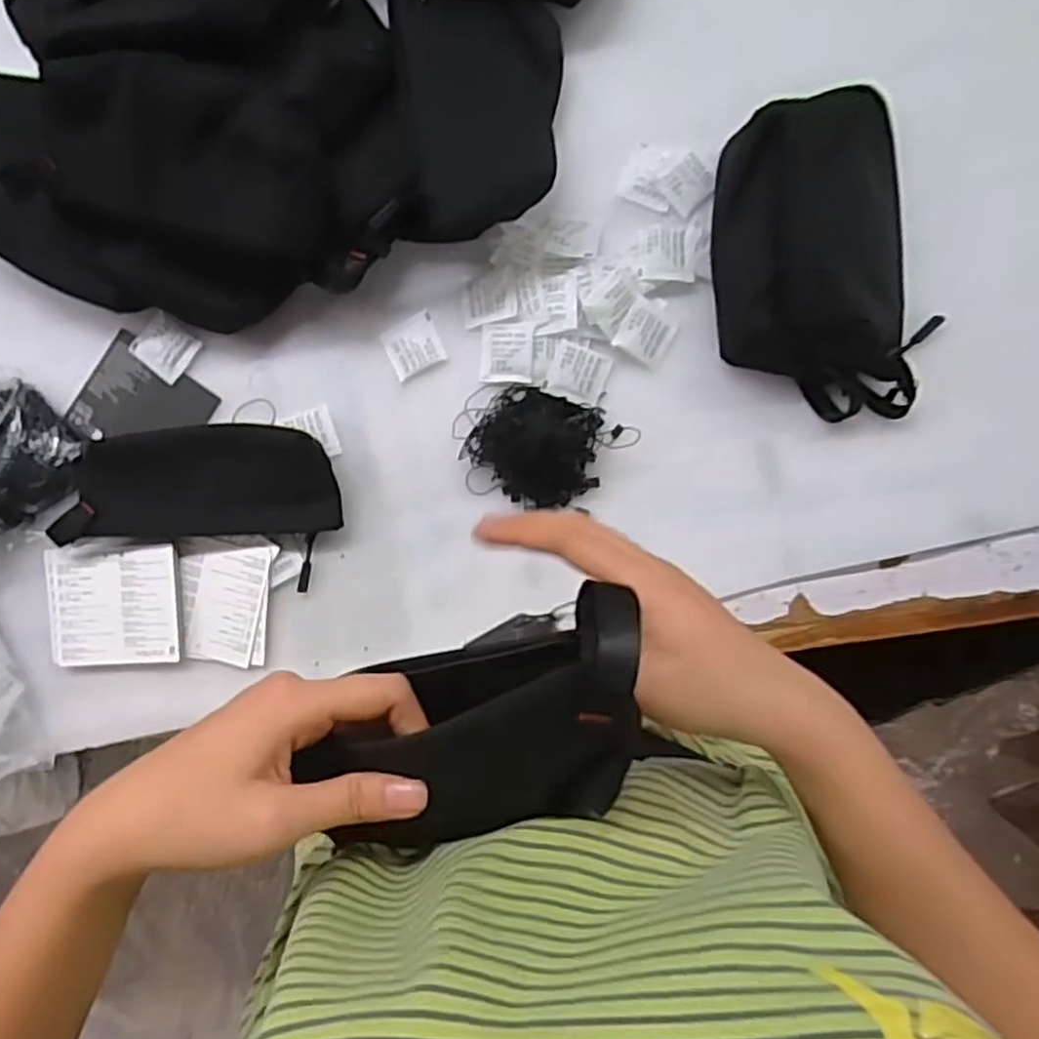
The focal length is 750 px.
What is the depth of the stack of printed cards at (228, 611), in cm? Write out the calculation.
Opposite edges: (239, 537), (239, 669)
Physical size ≈ 10.0 cm
Size in pixels = 669 − 537 = 132 px
Distance from the camera = focal length × physical size / size in pixels = 750 × 10.0 / 132 = 56.8 cm
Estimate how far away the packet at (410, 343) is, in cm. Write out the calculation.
Opposite edges: (388, 359), (439, 332)
Physical size ≈ 4.3 cm
Size in pixels = √((439 − 388)² + (359 − 332)²) = 58 px
Distance from the camera = focal length × physical size / size in pixels = 750 × 4.3 / 58 = 55.6 cm
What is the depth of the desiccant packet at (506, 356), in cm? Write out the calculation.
Opposite edges: (507, 321), (507, 384)
Physical size ≈ 4.6 cm
Size in pixels = 384 − 321 = 63 px
Distance from the camera = focal length × physical size / size in pixels = 750 × 4.6 / 63 = 54.8 cm
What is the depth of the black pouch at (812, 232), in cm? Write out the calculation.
Opposite edges: (831, 88), (831, 423)
Physical size ≈ 22.3 cm
Size in pixels = 423 − 88 = 335 px
Distance from the camera = focal length × physical size / size in pixels = 750 × 22.3 / 335 = 49.9 cm
